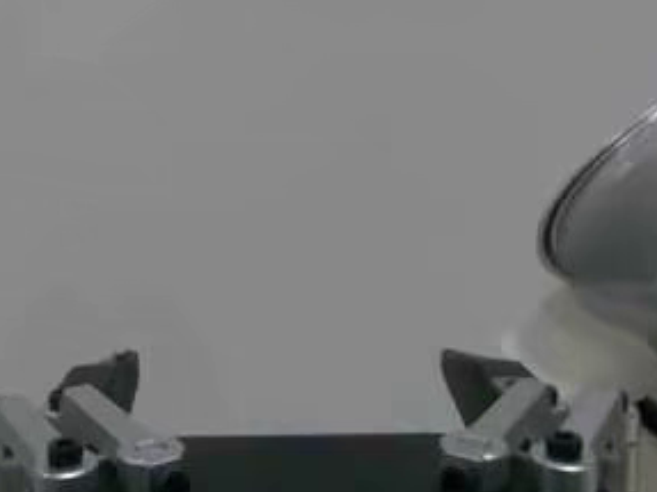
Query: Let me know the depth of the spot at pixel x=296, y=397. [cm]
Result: 65.3 cm or so.
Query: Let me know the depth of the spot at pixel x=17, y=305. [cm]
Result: 63.6 cm or so.
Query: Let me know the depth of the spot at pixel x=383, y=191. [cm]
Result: 61.6 cm or so.
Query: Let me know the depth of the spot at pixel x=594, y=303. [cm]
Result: 28.6 cm or so.
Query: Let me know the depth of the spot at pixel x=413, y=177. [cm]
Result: 61.4 cm or so.
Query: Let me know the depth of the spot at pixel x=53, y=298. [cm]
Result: 63.4 cm or so.
